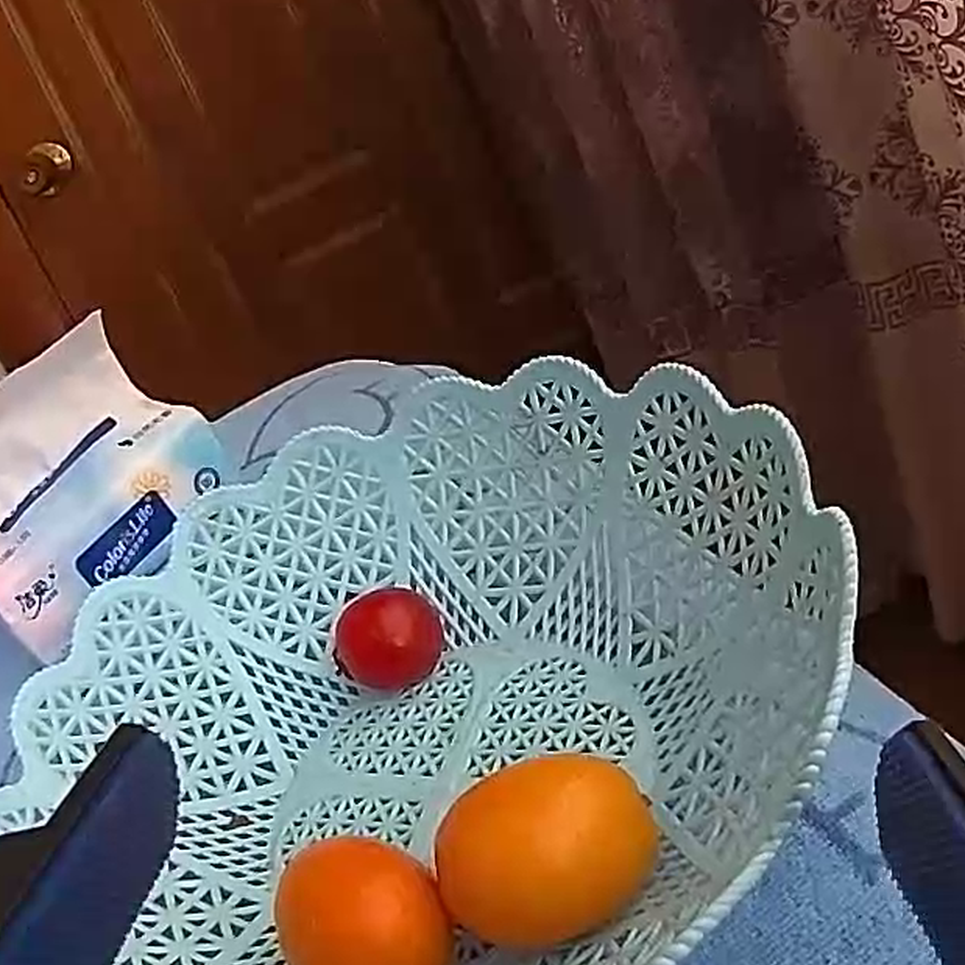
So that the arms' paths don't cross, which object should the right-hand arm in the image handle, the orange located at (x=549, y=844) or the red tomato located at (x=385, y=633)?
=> the orange
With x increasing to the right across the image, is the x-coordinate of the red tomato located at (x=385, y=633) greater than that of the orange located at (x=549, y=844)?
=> no
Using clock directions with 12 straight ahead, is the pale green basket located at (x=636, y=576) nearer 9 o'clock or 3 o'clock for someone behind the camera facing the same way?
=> 3 o'clock
